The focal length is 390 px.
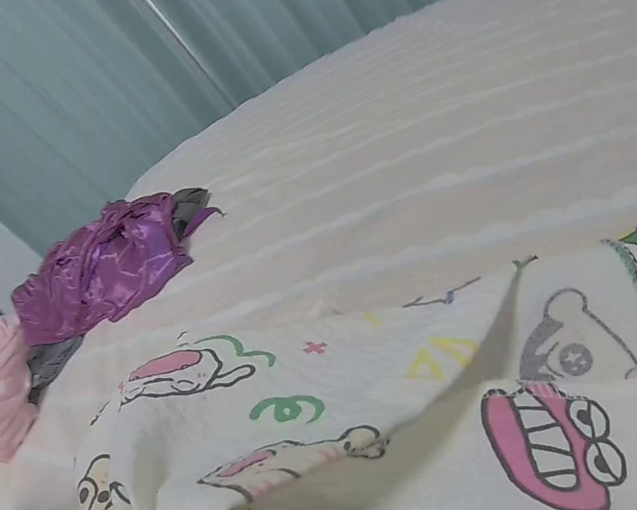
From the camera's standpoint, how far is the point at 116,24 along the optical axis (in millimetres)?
1354

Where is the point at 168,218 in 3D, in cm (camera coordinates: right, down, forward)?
(-21.1, -5.9, 54.6)

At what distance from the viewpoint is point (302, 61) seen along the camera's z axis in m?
1.457

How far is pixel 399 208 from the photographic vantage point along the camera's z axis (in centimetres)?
32.2

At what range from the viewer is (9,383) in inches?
16.14

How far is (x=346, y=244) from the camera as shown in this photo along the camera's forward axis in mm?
322

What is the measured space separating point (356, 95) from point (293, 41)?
0.937 meters

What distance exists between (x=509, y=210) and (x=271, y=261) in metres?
0.201

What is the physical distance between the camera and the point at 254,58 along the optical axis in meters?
1.459

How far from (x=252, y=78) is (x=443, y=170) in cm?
136.7

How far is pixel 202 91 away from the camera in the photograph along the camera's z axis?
152.9 centimetres

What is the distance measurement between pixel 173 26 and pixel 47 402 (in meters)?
1.444

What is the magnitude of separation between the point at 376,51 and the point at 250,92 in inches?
31.94

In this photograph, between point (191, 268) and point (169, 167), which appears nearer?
point (191, 268)

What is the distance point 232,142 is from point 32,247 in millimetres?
1992

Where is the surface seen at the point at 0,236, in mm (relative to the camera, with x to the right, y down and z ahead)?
(-1931, -239, 1970)

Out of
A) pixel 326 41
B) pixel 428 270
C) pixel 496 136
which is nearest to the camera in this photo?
pixel 428 270

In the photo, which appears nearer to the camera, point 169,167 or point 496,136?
point 496,136

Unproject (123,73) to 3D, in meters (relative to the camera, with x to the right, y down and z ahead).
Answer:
(-0.745, -0.787, 1.475)

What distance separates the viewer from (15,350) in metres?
0.455

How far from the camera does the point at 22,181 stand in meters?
1.799

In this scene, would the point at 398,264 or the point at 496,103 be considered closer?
the point at 398,264

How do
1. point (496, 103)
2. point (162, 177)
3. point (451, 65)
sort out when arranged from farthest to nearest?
point (162, 177) > point (451, 65) > point (496, 103)
